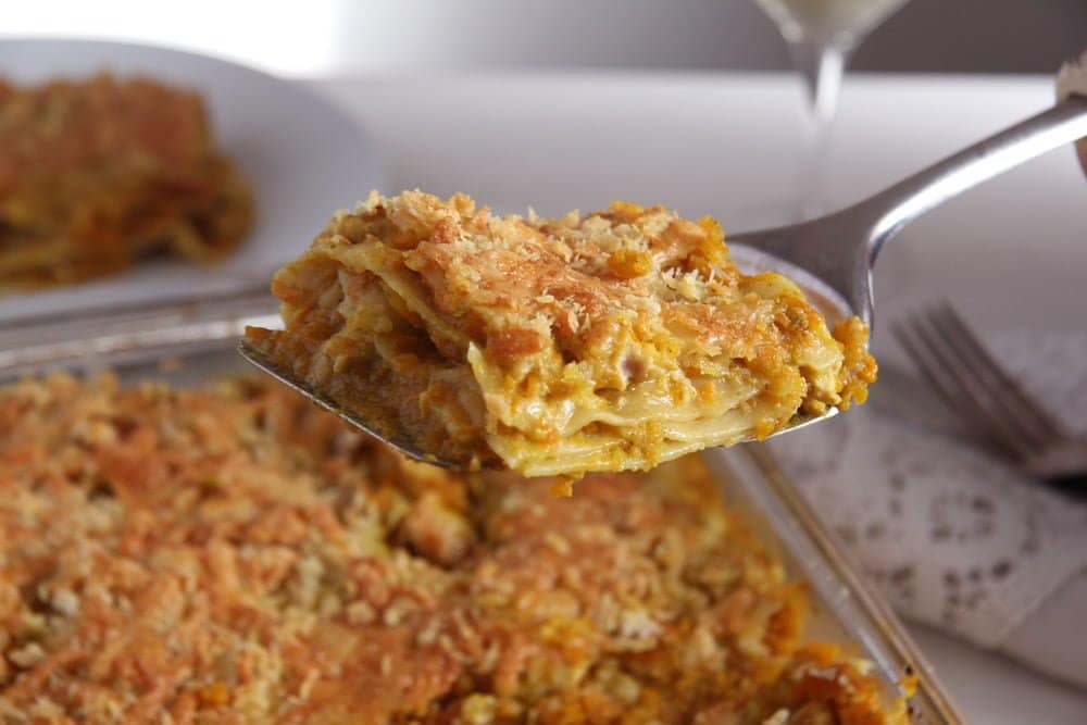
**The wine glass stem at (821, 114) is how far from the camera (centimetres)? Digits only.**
53.1

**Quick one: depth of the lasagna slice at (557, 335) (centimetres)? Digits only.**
31.1

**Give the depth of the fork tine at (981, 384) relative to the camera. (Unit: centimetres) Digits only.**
42.6

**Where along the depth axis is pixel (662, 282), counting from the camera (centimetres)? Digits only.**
33.0

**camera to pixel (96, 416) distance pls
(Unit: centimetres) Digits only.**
40.6

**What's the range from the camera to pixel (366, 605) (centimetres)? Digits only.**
36.8

